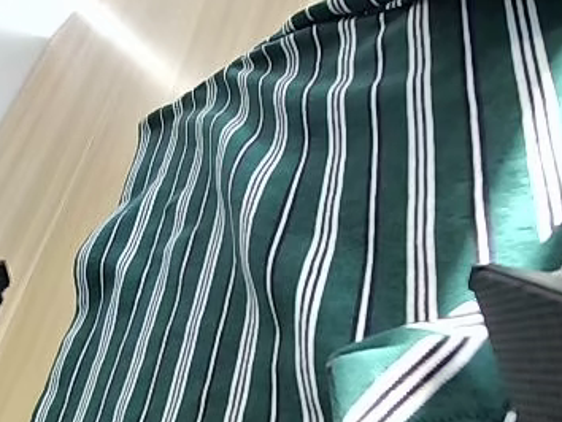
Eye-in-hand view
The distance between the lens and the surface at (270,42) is 10.8in.
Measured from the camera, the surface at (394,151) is 7.0in away.
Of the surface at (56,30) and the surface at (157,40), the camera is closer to the surface at (157,40).
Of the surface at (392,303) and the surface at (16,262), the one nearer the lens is the surface at (392,303).
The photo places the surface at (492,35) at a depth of 6.9in.
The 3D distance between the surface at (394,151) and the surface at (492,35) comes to 2.0in.
